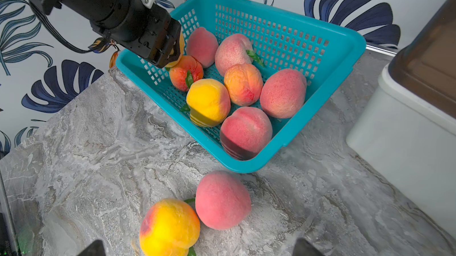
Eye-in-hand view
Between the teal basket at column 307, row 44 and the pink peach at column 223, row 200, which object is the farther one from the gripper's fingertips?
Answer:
The teal basket
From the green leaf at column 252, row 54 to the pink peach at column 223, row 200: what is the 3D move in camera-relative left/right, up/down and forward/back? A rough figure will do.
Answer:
Left by 7 cm, down by 23 cm, back by 14 cm
